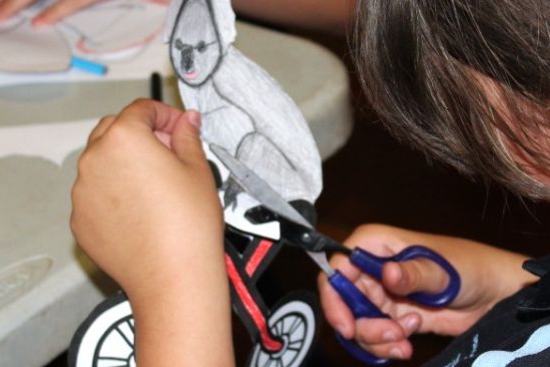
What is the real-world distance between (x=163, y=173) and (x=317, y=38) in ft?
4.72

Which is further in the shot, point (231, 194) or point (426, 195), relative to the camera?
point (426, 195)

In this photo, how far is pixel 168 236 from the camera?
0.62 meters

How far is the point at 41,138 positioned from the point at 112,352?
0.70ft

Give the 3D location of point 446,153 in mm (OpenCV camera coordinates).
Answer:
(89, -16, 599)

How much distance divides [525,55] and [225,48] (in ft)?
0.69

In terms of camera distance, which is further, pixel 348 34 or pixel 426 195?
pixel 426 195

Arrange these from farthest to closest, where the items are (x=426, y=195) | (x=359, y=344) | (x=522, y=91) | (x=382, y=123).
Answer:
(x=426, y=195) → (x=359, y=344) → (x=382, y=123) → (x=522, y=91)

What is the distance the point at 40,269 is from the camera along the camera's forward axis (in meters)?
0.68

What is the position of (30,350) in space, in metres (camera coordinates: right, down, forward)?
(-0.14, 0.09, 0.66)

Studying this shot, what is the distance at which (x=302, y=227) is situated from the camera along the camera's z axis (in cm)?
68

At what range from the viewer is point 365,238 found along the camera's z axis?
0.80 meters

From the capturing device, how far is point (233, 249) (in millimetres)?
660

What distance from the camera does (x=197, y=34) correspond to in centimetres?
68

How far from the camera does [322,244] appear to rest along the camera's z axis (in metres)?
0.69

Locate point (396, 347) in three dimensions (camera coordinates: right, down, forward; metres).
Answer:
(0.08, 0.11, 0.75)

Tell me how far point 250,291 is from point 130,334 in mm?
71

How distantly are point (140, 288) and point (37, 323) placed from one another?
8 centimetres

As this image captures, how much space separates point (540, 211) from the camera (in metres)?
1.76

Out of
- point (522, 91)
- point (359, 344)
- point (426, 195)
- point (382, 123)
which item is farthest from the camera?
point (426, 195)

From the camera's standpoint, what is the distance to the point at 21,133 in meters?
0.80

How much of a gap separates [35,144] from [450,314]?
0.32 m

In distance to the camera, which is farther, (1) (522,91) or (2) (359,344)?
(2) (359,344)
